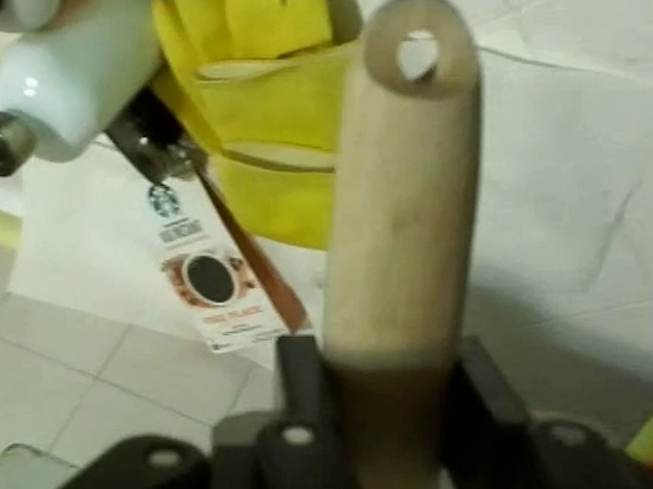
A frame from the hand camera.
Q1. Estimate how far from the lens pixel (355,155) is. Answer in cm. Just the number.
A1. 14.5

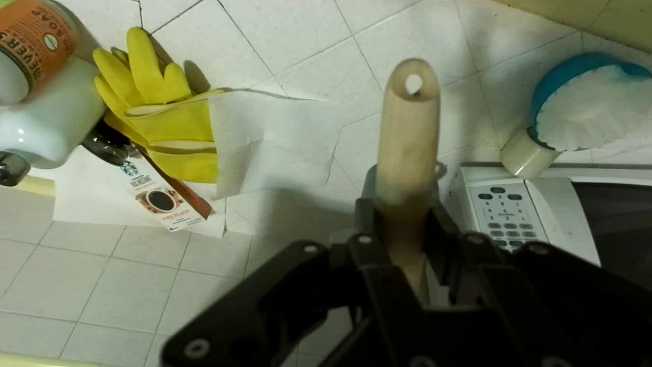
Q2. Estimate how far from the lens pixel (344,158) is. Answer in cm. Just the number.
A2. 55.3

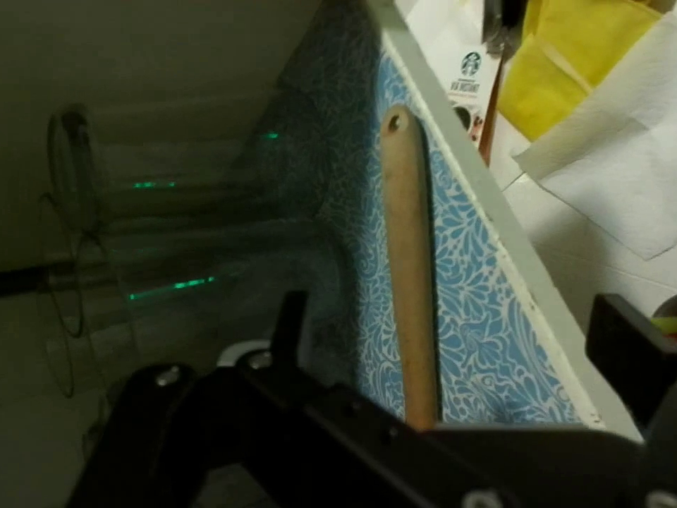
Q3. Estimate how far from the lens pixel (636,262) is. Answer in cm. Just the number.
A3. 52.8

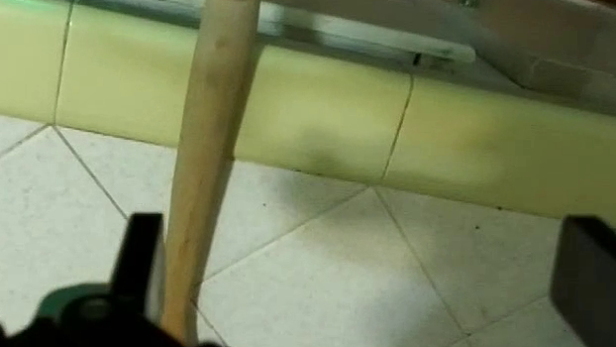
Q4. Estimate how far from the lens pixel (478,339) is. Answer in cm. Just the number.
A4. 40.8

